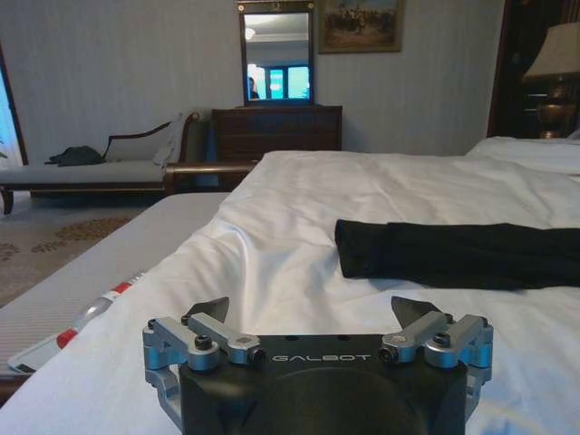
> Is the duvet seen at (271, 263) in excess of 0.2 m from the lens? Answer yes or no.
yes
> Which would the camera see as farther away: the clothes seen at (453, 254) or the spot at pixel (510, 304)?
clothes seen at (453, 254)
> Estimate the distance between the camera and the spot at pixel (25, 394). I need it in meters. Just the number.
0.267
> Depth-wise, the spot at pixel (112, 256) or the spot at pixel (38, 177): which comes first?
spot at pixel (112, 256)
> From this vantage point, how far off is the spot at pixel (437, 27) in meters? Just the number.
3.356
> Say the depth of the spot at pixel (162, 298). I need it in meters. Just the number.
0.366
